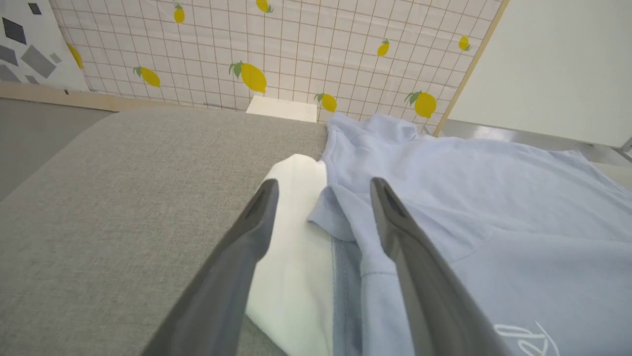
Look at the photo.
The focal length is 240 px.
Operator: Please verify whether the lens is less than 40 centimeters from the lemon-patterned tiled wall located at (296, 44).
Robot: nope
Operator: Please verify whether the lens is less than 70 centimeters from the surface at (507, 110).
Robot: nope
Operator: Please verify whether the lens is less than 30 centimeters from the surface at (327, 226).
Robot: yep
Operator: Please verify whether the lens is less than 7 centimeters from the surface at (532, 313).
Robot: nope
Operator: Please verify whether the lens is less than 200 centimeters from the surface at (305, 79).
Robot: yep
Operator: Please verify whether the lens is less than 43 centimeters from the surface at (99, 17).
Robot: nope
